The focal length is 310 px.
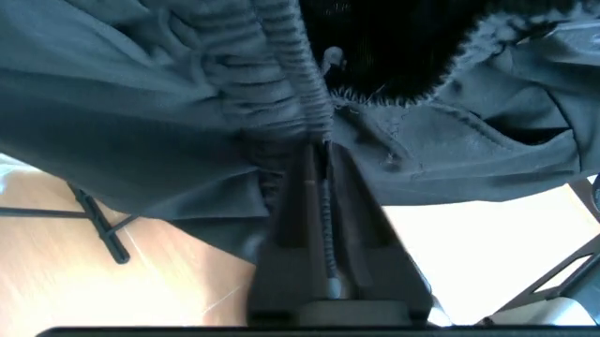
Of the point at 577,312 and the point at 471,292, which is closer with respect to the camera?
the point at 577,312

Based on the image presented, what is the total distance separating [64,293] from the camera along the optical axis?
1.054m

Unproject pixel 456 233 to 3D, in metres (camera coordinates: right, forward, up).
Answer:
(0.649, 1.237, -0.263)

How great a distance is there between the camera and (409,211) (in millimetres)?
1233

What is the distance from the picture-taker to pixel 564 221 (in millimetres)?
1295

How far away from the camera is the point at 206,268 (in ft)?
3.672

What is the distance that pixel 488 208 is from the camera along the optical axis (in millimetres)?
1273

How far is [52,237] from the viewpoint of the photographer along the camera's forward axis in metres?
1.096

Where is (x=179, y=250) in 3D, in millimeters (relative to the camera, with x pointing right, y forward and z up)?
(-433, 1122, -300)

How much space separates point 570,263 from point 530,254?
1.114 m

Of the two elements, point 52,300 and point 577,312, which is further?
point 52,300

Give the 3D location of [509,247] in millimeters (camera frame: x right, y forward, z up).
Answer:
(878, 1247, -325)

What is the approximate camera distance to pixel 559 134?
0.567 feet

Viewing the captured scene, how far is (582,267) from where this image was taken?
0.341m

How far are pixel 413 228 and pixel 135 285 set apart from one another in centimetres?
106.9

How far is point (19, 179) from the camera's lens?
1.145 m

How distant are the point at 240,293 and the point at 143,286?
1.125ft

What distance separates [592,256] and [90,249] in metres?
1.331

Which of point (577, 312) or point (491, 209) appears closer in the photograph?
point (577, 312)

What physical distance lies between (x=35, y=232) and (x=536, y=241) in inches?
77.36

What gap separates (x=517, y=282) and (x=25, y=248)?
1.874 m
